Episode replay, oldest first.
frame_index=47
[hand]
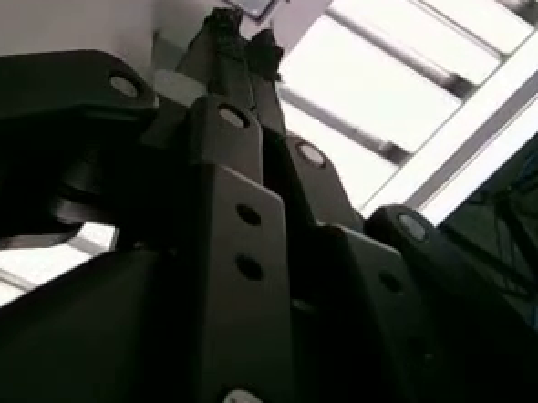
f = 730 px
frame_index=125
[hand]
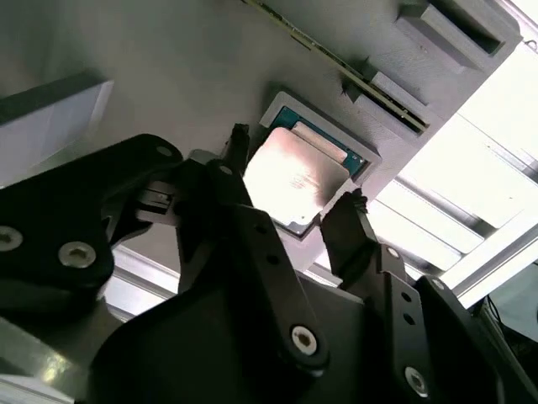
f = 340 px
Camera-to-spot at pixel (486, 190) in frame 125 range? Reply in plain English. The camera is 0.179 m from the spot at pixel (486, 190) in frame 125.
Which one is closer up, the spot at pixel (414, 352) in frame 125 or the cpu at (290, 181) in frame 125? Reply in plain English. Looks like the spot at pixel (414, 352) in frame 125.
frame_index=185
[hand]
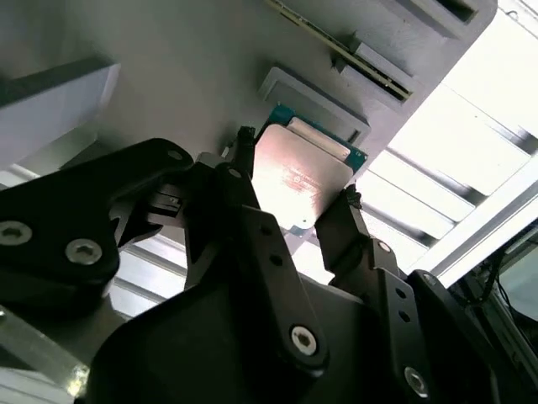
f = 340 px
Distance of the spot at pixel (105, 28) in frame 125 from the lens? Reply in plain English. That's 0.144 m.
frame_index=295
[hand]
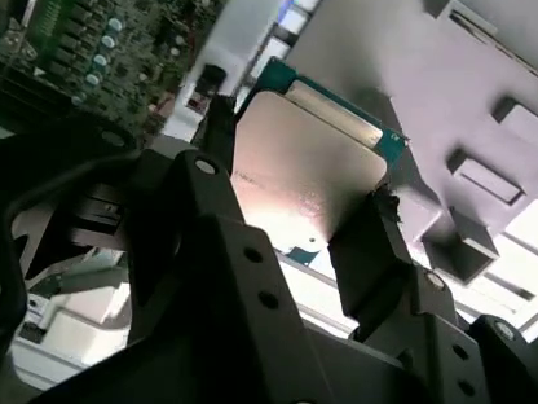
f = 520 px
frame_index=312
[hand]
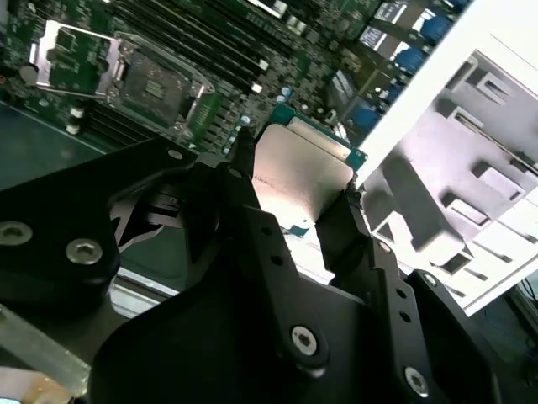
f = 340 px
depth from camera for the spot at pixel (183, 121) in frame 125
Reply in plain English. 0.163 m from the camera.
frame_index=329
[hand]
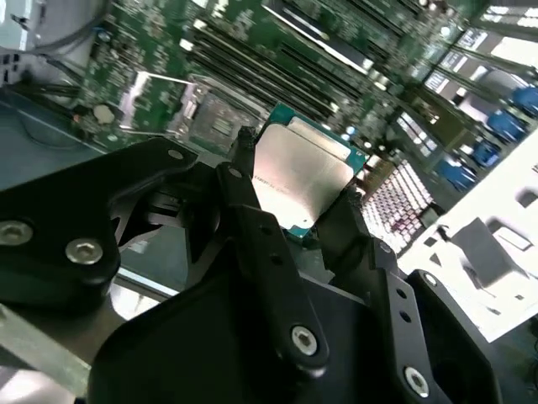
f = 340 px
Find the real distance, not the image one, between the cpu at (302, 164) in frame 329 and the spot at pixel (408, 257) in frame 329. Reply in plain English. Around 0.134 m.
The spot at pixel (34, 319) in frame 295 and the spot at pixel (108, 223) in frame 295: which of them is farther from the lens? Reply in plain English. The spot at pixel (34, 319) in frame 295 is further away.
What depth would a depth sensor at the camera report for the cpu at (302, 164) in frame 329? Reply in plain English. Maybe 0.145 m.
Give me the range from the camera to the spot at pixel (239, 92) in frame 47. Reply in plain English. Depth: 0.142 m.
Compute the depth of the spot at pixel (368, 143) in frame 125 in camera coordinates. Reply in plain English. 0.162 m or so.
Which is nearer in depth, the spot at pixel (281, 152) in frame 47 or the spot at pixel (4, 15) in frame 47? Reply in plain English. The spot at pixel (281, 152) in frame 47 is in front.
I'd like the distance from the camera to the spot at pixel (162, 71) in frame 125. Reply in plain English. About 0.152 m from the camera.
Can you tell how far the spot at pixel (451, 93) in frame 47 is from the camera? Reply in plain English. The camera is 0.308 m from the spot at pixel (451, 93) in frame 47.
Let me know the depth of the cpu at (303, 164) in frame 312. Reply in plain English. It's about 0.140 m away.
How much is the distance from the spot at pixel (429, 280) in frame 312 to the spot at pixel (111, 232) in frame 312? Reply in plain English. It's about 0.096 m.
